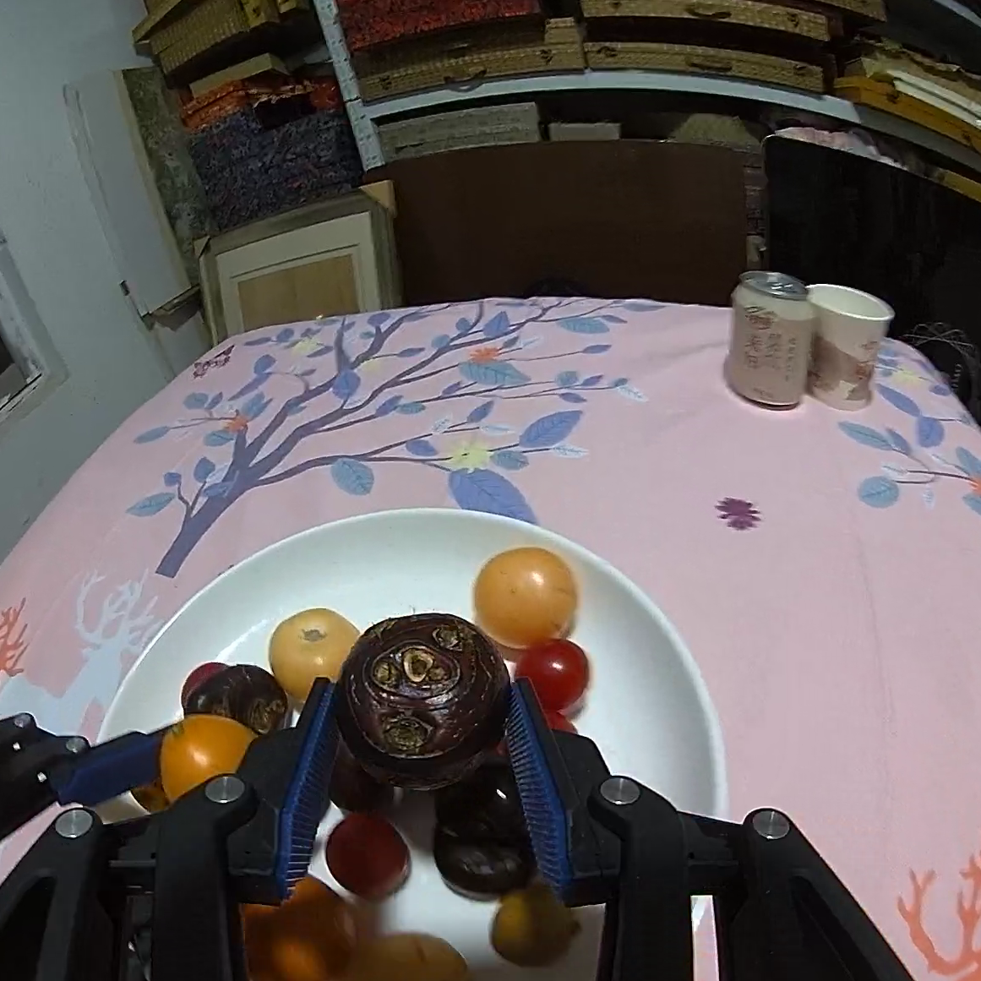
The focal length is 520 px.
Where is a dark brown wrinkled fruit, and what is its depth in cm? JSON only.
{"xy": [422, 684], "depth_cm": 11.2}
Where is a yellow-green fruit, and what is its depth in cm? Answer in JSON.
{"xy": [536, 929], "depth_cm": 12.7}
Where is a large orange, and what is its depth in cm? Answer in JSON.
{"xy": [301, 944], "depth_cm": 12.4}
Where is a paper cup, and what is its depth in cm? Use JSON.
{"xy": [845, 360], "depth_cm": 26.6}
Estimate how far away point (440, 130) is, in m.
0.934
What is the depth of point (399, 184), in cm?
102.4
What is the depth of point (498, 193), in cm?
97.1
